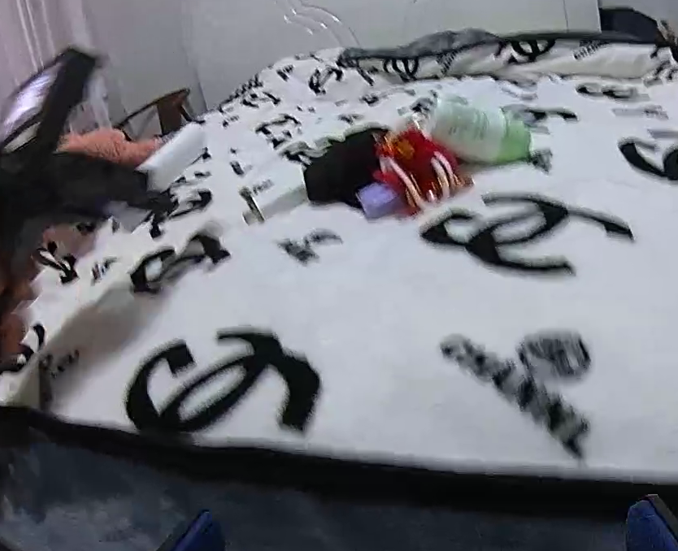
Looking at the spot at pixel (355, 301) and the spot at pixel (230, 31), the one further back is the spot at pixel (230, 31).
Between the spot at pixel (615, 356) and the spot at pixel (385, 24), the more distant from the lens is the spot at pixel (385, 24).
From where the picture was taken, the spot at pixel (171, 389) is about 9.2 inches away.
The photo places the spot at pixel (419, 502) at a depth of 5.6 inches.
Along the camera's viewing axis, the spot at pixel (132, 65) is 92.7 inches out.
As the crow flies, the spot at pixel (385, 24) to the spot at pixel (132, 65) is 53.3 inches.
